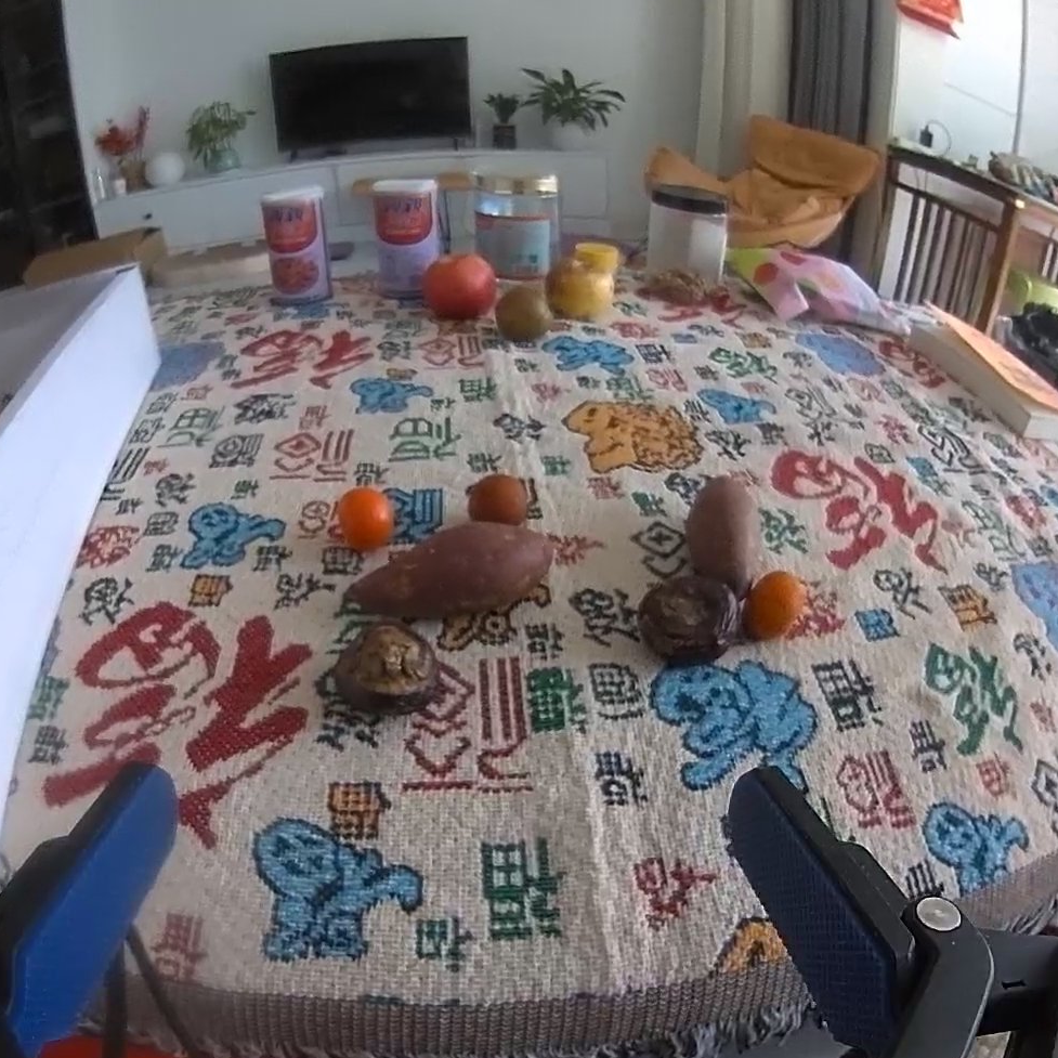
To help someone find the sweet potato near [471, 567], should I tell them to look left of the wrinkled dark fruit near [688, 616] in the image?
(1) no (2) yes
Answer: (2) yes
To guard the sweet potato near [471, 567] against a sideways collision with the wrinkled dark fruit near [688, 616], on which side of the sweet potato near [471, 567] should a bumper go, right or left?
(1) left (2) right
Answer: (2) right
